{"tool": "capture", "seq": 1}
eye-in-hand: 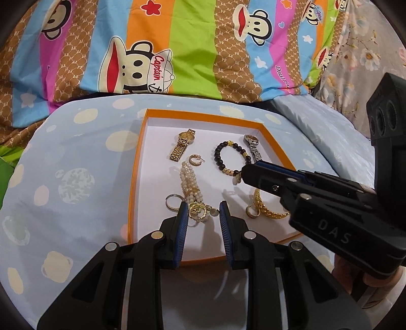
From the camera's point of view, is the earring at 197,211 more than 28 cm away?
No.

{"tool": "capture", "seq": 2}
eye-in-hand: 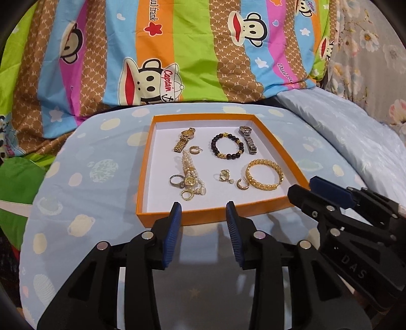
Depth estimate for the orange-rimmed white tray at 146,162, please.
19.9 cm.

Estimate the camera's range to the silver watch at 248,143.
26.6 cm.

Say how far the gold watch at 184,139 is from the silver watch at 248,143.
11.2 cm.

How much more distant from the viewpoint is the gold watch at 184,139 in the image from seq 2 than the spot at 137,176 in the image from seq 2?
5.7 cm.

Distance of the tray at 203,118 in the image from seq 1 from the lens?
24.4 cm.

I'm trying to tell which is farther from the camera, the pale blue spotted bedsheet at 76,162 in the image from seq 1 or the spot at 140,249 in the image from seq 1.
The pale blue spotted bedsheet at 76,162 in the image from seq 1.

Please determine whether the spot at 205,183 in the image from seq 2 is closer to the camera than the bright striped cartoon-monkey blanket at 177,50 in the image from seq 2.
Yes.

